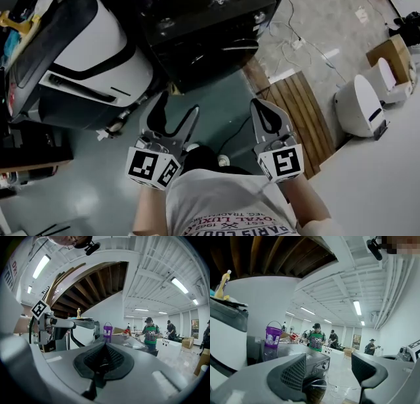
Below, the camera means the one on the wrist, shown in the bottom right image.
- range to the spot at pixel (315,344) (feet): 5.8
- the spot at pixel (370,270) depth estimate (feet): 2.4
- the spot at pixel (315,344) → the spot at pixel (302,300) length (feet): 8.8
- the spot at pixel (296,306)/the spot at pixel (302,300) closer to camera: spot at pixel (302,300)
